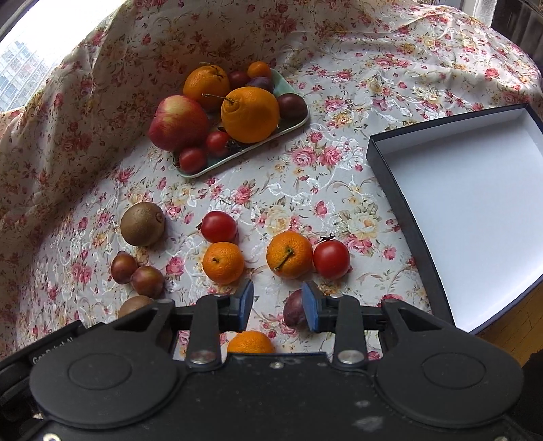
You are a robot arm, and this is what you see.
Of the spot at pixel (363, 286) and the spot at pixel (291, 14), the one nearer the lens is the spot at pixel (363, 286).
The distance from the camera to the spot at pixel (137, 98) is 29.4 centimetres.
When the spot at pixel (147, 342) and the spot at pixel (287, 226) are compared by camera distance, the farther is the spot at pixel (287, 226).
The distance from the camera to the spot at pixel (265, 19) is 28.3 centimetres.
